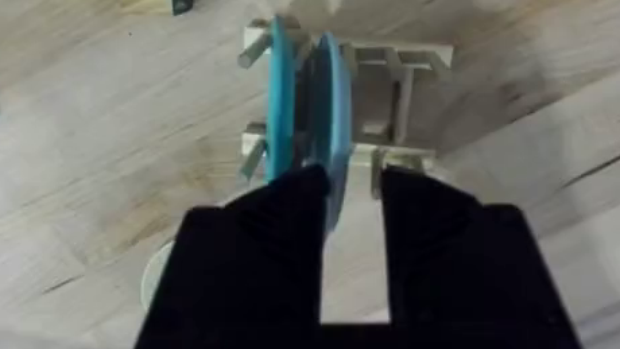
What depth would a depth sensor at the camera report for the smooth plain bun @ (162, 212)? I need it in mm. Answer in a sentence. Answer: I can't answer that: there isn't a smooth plain bun in the photo.
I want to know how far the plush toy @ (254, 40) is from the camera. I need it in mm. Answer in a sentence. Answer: This image doesn't seem to have a plush toy in it.
Find the real distance, not the image one, between the dish rack @ (383, 90) and the point at (210, 0). I need it in mm. Answer in a sentence. Answer: A string stretched from the dish rack @ (383, 90) to the point at (210, 0) would measure 122 millimeters.
How far do you reckon the point at (344, 252) is from the point at (289, 85)? I need it in mm. Answer in a sentence. Answer: A straight line from the point at (344, 252) to the point at (289, 85) would be 176 millimeters long.
